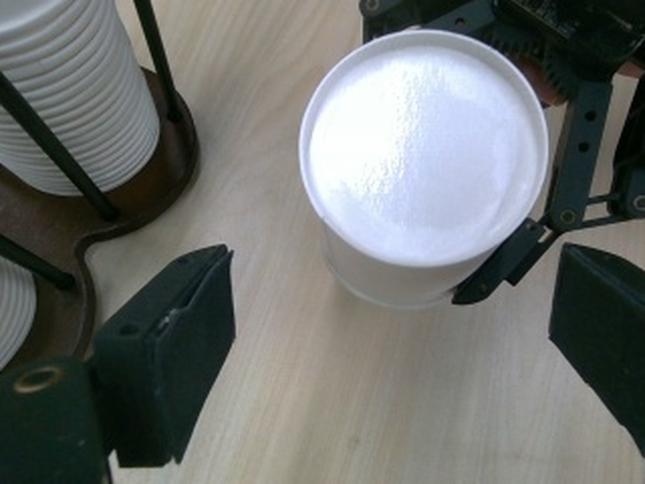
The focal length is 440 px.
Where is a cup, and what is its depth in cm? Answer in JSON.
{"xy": [424, 128], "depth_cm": 10.2}
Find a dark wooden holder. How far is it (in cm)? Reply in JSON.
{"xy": [53, 224], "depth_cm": 20.8}
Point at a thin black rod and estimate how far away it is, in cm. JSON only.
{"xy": [5, 95], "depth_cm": 12.6}
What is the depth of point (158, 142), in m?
0.232
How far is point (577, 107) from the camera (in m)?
0.143
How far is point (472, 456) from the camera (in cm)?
21.3
